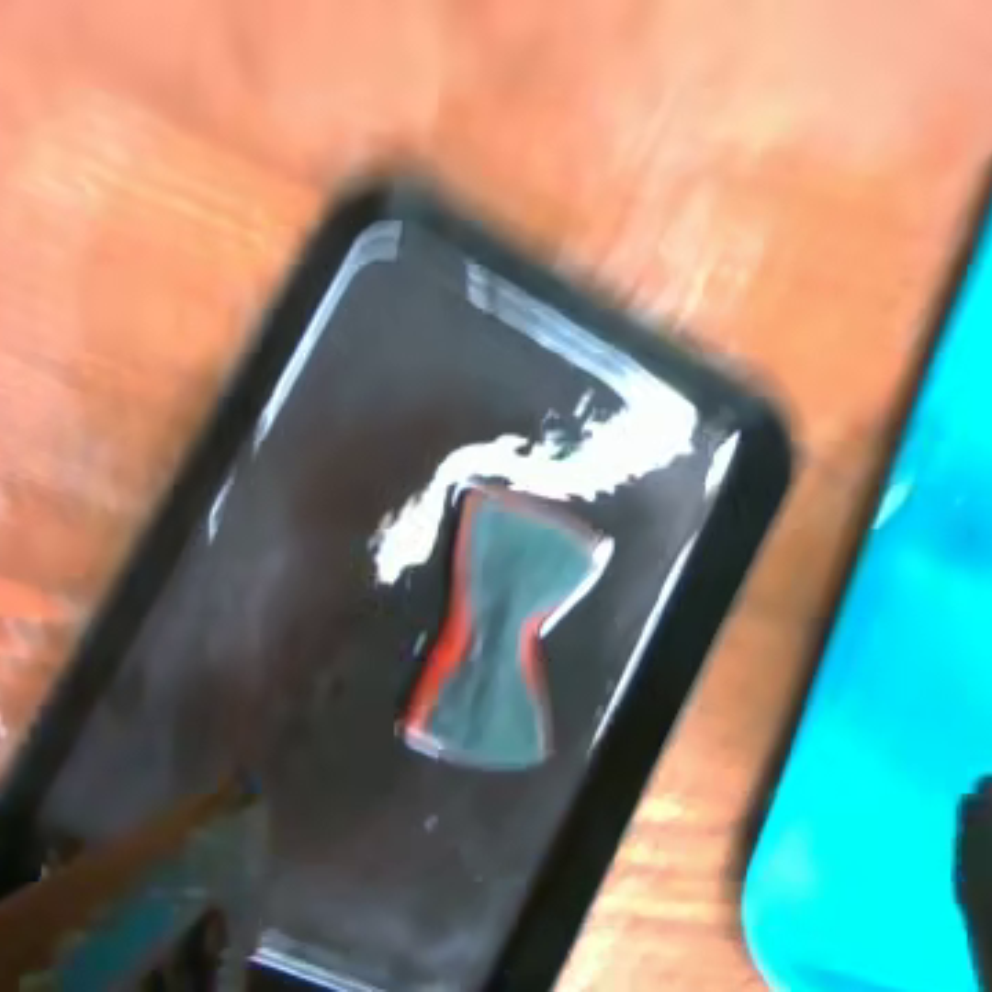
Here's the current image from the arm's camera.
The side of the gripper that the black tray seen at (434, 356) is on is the left.
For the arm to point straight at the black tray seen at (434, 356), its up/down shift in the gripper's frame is 2.6 cm down.
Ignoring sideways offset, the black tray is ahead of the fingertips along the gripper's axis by 24.8 cm.
